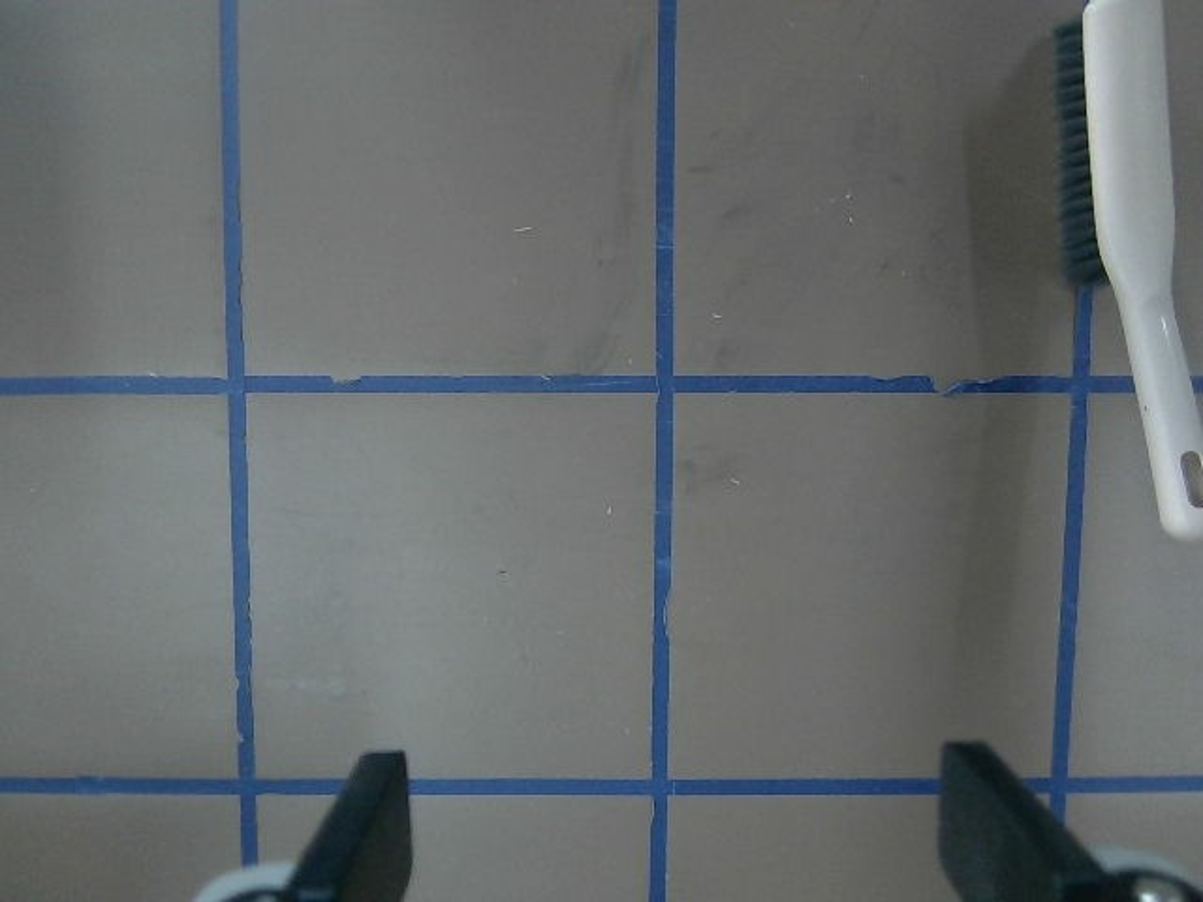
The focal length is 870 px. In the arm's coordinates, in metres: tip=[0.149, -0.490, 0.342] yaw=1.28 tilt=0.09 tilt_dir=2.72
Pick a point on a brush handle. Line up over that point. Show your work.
Brush handle: at (1151, 327)
Going straight down, the gripper lands at: (625, 543)
Error right in the picture ≈ 0.264 m
Error up in the picture ≈ 0.110 m
Picture right, in the arm's axes = (cos(yaw), sin(yaw)) = (cos(1.28), sin(1.28)) = (0.287, 0.958)
Picture up, in the arm's axes = (-sin(yaw), cos(yaw)) = (-0.958, 0.287)
Move = error right * picture right + error up * picture up = 0.264 * (0.287, 0.958) + 0.110 * (-0.958, 0.287) = (-0.030, 0.284) m
Goal = tip + move = (0.149, -0.490) + (-0.030, 0.284) = (0.119, -0.206) m
Length of the move = sqrt((-0.030)^2 + 0.284^2) = 0.286 m
Lined up to begin with (within 0.02 m)? 0.286 >= 0.02, so no
